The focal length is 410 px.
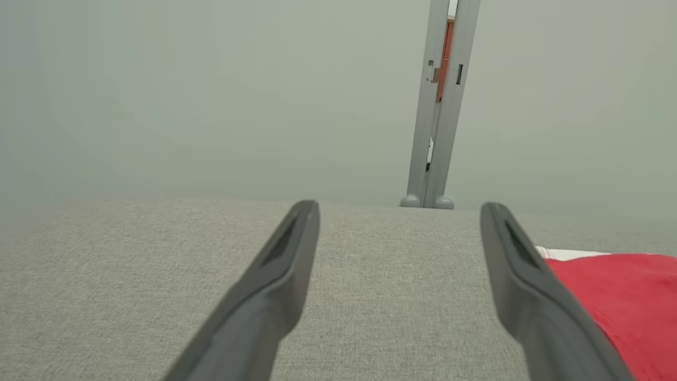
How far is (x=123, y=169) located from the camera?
794 millimetres

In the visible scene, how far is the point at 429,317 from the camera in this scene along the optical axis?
0.30 metres

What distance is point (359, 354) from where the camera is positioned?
26.6 centimetres

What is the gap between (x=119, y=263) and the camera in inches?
14.09

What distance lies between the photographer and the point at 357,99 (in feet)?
2.39

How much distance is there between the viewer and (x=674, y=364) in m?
0.21

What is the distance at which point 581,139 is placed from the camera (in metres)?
0.74

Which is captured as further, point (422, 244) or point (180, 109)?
point (180, 109)

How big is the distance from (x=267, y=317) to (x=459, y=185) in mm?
765

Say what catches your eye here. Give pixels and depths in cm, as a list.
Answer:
- garment (670, 337): 22.1 cm

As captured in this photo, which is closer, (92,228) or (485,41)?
(92,228)

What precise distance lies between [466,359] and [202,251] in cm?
24.2

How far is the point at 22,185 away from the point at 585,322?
38.61 inches

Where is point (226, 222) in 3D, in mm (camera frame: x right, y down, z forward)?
(-112, 32, 425)

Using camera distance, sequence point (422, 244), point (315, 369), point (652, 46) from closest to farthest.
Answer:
point (315, 369), point (422, 244), point (652, 46)

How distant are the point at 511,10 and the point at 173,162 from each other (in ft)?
2.17

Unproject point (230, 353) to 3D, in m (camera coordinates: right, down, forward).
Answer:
(-0.018, 0.027, 0.068)

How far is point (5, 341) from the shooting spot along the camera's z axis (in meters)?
0.28
